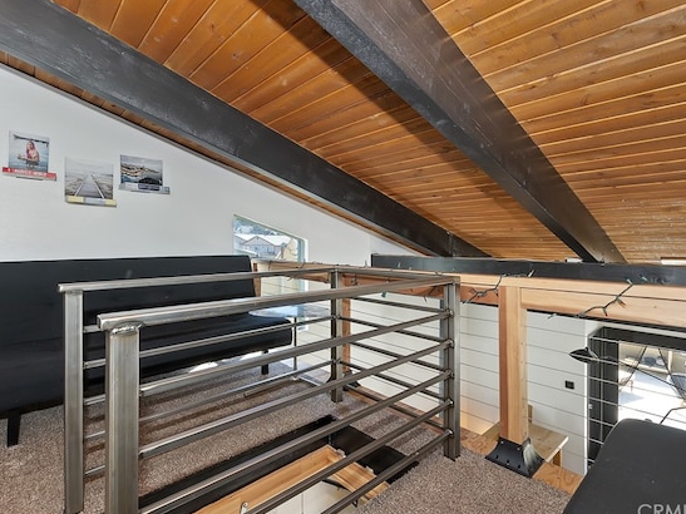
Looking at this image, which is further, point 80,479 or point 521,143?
point 521,143

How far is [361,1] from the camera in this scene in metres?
1.32

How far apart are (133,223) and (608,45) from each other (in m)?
3.00

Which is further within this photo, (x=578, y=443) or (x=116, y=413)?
(x=578, y=443)

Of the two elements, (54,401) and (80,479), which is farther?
(54,401)

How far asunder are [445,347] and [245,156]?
1.82 m

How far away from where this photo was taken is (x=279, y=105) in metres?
2.35

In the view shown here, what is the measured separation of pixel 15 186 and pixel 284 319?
195cm

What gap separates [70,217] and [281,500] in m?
2.42

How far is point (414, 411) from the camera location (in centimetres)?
193

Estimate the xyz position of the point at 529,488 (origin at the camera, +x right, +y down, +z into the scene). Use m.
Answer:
(0.70, 0.87, 1.43)

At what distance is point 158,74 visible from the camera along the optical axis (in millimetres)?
2062

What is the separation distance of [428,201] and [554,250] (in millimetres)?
1661

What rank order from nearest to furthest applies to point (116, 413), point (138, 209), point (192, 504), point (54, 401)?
point (116, 413) → point (192, 504) → point (54, 401) → point (138, 209)

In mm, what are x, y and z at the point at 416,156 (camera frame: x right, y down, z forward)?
(534, -739, 2718)

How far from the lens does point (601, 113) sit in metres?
1.94

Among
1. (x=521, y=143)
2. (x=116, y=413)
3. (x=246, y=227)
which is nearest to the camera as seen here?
(x=116, y=413)

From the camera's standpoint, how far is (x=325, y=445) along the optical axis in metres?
1.95

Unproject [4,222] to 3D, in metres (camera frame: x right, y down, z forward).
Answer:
(-2.17, -0.22, 2.22)

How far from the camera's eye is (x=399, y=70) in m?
1.49

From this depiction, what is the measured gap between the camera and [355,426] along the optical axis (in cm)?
189

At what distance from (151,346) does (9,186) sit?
150 cm

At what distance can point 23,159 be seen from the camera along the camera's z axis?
2.27 m
